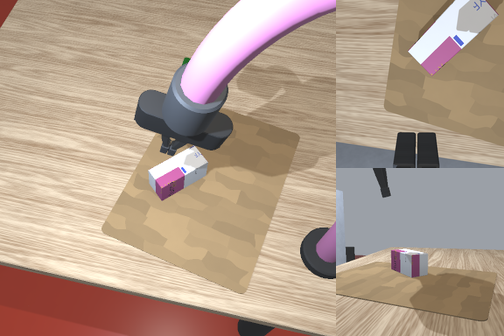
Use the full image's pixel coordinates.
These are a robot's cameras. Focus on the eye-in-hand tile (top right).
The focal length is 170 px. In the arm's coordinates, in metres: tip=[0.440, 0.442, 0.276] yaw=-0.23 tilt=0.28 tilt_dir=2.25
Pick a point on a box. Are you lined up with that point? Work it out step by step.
Box: pixel (451, 33)
Going straight down, the gripper lands at: (443, 71)
Error right in the picture: about 0.011 m
Error up in the picture: about 0.060 m
Picture right, in the arm's axes = (cos(yaw), sin(yaw)) = (cos(-0.23), sin(-0.23)) = (0.974, -0.228)
Picture up, in the arm's axes = (-sin(yaw), cos(yaw)) = (0.228, 0.974)
Move = error right * picture right + error up * picture up = 0.011 * (0.974, -0.228) + 0.060 * (0.228, 0.974) = (0.024, 0.056) m
Goal = tip + move = (0.440, 0.442) + (0.024, 0.056) = (0.464, 0.498) m
Distance to move = sqrt(0.024^2 + 0.056^2) = 0.061 m
Lined up (within 0.02 m)? 0.061 >= 0.02, so no
